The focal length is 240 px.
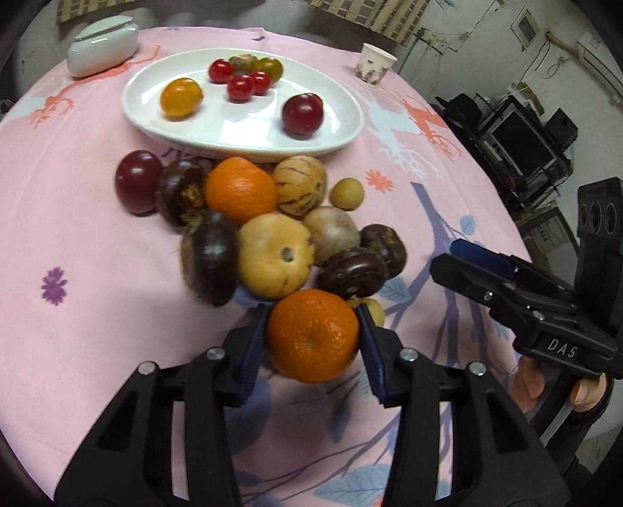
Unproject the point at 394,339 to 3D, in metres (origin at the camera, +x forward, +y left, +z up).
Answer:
(0.089, -0.034, -0.038)

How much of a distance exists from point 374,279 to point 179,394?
114 mm

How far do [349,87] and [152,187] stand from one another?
36.6cm

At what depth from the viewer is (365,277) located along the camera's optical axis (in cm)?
13.1

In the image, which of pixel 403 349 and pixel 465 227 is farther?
pixel 465 227

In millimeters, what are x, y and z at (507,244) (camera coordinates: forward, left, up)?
(282, -307, 5)

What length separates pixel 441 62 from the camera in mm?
867

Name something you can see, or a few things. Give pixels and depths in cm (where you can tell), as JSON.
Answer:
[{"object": "small yellow fruit", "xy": [370, 310]}, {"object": "cloth", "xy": [69, 233]}, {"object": "paper cup", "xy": [374, 63], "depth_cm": 33.9}, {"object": "plate", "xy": [334, 129], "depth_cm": 23.3}, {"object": "dark fruit", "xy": [352, 273], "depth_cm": 12.8}, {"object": "lidded white dish", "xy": [102, 45]}]

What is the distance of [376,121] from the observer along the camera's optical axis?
1.008 feet

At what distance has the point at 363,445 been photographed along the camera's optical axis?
10.6 cm

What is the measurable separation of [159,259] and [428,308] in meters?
0.20

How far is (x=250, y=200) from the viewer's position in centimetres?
12.7

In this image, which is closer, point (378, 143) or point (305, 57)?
point (378, 143)

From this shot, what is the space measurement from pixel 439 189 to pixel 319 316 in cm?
26.2

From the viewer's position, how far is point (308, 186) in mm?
149

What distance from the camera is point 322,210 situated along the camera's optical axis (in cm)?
14.9

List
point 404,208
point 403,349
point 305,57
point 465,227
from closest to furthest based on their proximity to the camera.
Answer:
point 403,349 → point 404,208 → point 465,227 → point 305,57

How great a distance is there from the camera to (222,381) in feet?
0.22
